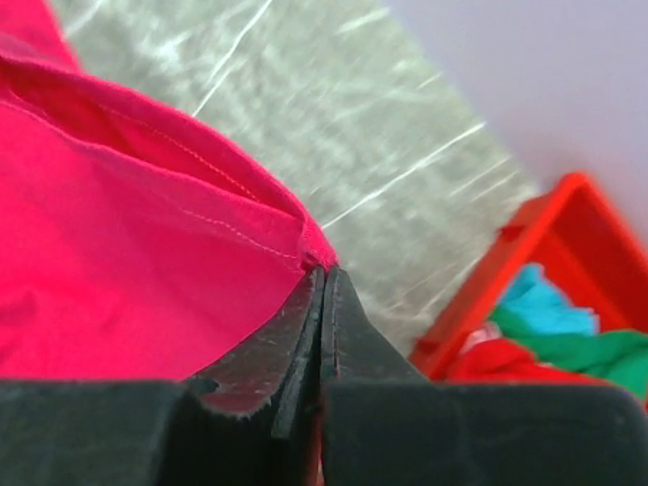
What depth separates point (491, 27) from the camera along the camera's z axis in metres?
0.479

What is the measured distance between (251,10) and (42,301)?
0.946ft

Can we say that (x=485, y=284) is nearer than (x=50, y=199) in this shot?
No

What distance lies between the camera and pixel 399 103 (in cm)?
53.4

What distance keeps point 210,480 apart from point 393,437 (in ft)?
0.058

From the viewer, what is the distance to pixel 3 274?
38.4 cm

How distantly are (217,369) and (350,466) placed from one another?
0.182 ft

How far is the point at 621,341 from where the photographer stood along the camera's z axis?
0.560 metres

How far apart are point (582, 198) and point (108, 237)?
1.370 feet

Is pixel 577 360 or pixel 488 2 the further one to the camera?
pixel 577 360

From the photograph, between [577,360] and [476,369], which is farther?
[577,360]

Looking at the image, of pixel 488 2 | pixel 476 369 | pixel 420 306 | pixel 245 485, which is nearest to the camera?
pixel 245 485

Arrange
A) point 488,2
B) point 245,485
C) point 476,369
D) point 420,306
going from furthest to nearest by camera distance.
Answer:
point 420,306, point 488,2, point 476,369, point 245,485

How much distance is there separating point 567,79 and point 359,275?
0.248 m

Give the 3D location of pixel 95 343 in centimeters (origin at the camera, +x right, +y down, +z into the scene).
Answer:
(-15.1, 6.6, 38.1)

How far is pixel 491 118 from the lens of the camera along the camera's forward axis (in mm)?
561

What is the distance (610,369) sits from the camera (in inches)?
21.20

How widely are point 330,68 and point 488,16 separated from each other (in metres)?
0.146

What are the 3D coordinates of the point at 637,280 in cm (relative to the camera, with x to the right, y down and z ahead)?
(31.9, 3.8, 56.1)

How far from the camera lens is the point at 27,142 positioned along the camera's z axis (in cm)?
39.2

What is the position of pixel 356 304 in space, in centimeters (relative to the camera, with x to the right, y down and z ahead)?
(0.7, 1.2, 11.5)

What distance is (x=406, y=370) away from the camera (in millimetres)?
81

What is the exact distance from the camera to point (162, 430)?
0.033 metres
